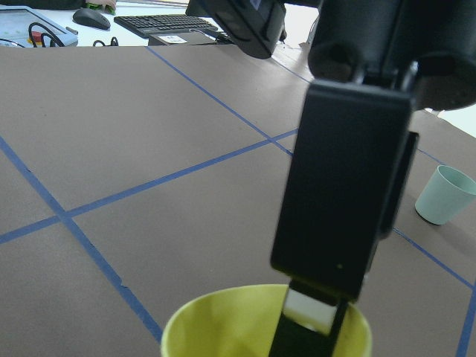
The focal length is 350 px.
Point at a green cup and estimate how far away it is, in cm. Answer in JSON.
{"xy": [450, 190], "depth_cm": 55.7}
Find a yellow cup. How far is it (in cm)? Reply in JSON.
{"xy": [228, 323], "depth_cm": 16.3}
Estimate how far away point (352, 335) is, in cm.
15.2
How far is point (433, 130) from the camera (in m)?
1.017
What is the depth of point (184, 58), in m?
0.821
